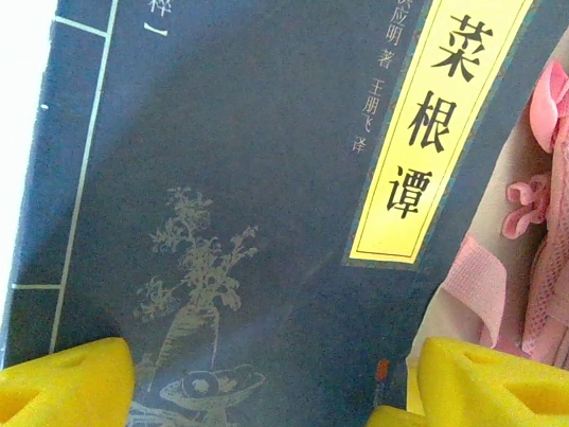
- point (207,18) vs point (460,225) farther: Point (460,225)
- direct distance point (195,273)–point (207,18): 5.4 centimetres
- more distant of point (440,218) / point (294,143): Point (440,218)
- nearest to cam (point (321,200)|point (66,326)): Point (66,326)
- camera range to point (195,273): 9.5 centimetres
